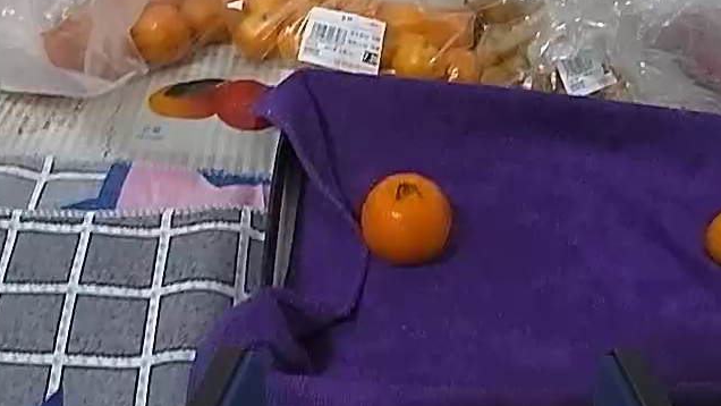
- Tell me how far into the scene the large orange at [406, 217] sits, measured from the camera. Tell me briefly.
- 321 mm.
- is the large orange at [406, 217] over 20 mm wide
(Y/N)
- Y
